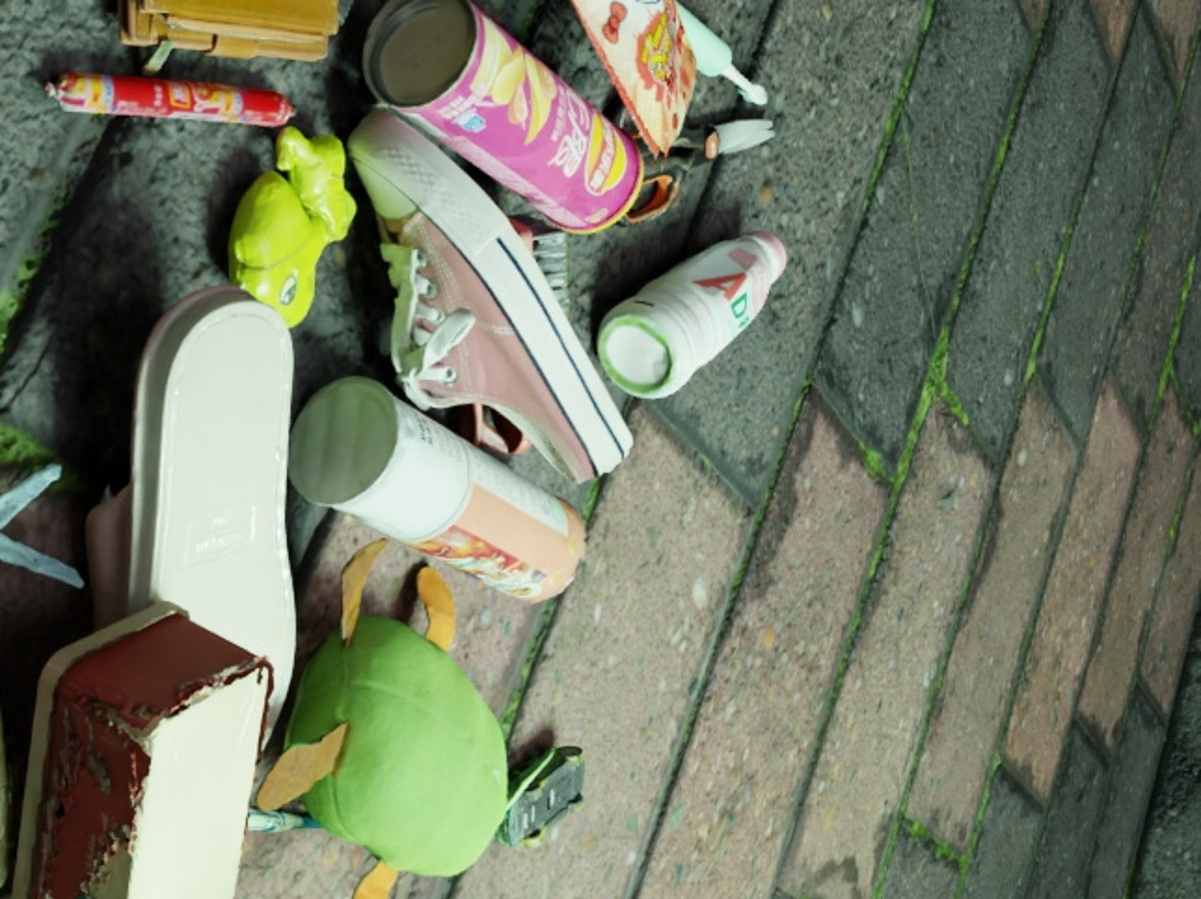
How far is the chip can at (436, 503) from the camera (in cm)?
96.4
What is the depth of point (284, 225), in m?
0.844
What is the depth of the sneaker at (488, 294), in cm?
91.8
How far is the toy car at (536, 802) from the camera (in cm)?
111.4
